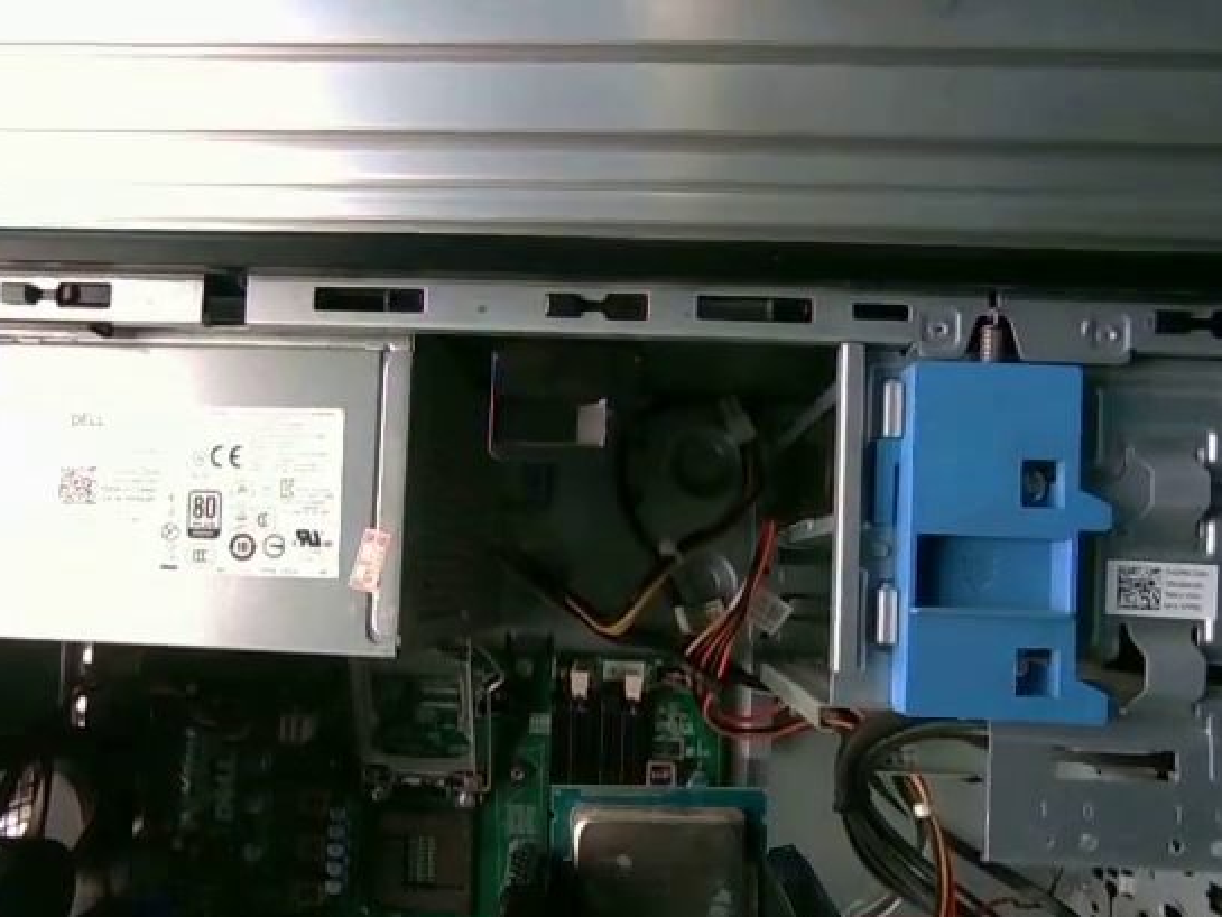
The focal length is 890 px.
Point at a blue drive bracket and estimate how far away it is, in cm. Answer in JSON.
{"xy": [980, 480], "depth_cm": 20.1}
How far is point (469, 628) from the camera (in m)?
0.309
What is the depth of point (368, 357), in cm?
22.2
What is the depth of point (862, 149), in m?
0.199
